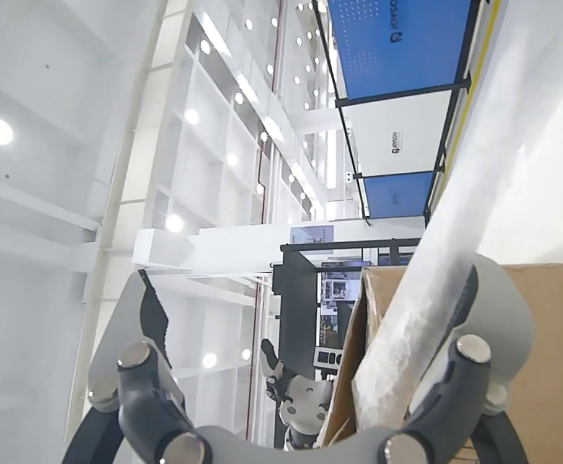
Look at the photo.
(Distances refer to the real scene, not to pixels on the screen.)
[INFO] distance the point at (524, 185) to the point at (376, 304): 235 millimetres.
[INFO] the point at (560, 297) distance from lens: 135 millimetres.
[INFO] depth of the point at (163, 69): 3968 millimetres.
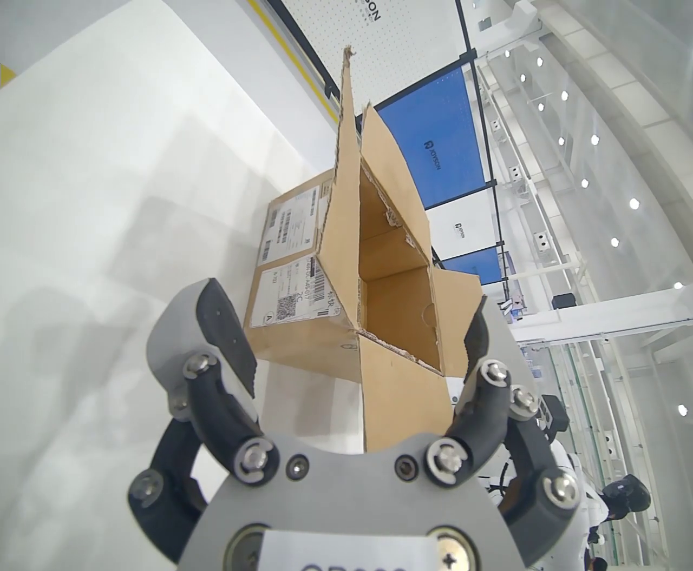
[INFO] distance the point at (562, 284) to the box @ (293, 304): 7482 millimetres.
[INFO] the point at (466, 59) distance from lens: 1852 millimetres.
[INFO] depth of the box @ (293, 304): 277 millimetres.
